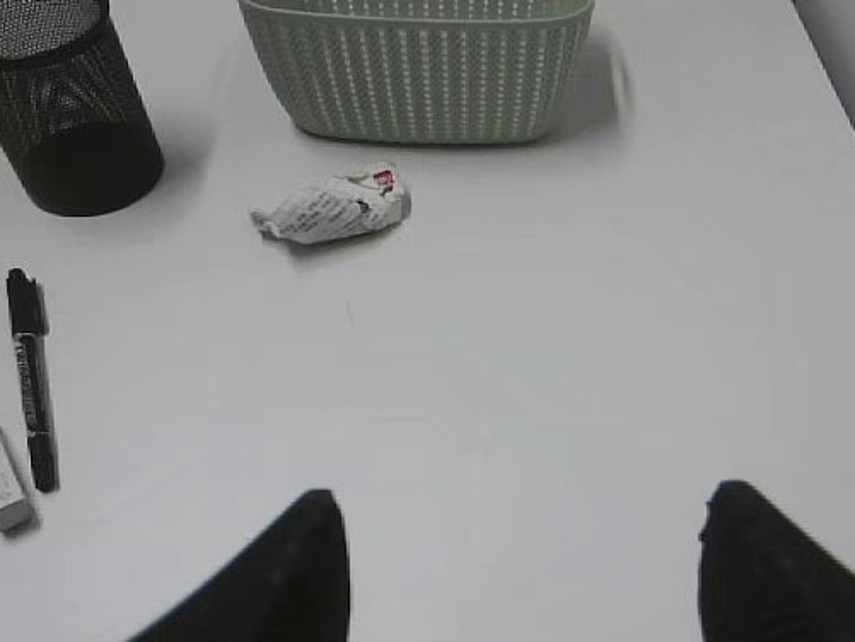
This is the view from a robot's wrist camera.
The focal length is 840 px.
<question>Suppose the image is mirrored across its vertical midline. Is the pen holder at (x=70, y=127) then right or left of centre?
Options: left | right</question>
<answer>right</answer>
<question>If this photo were mirrored left to right, would the part of the pen holder at (x=70, y=127) end up on the right half?
Options: no | yes</question>
<answer>yes</answer>
